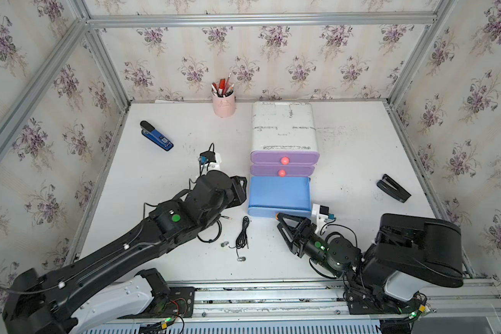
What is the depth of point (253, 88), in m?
1.233
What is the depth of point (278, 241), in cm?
84.9
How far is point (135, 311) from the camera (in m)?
0.608
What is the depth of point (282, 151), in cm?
79.9
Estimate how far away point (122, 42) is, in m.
1.048
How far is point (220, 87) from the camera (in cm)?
113.9
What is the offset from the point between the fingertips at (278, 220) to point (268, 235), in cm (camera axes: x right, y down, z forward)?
-2.3, 7.1, 7.2
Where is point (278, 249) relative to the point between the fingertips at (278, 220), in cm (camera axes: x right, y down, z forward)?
0.2, 10.1, 4.5
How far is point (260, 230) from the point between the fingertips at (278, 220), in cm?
11.2
